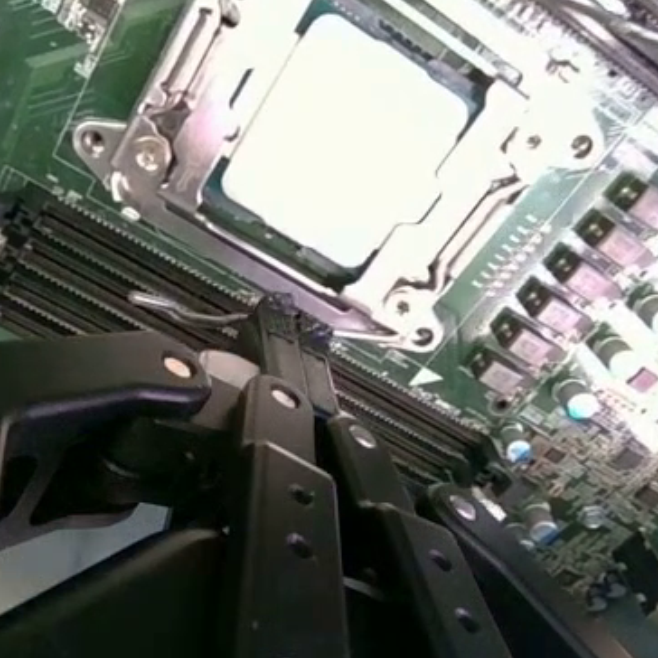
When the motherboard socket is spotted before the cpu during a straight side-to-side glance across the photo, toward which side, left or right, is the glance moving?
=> right
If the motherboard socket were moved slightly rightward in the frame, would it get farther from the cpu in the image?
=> no
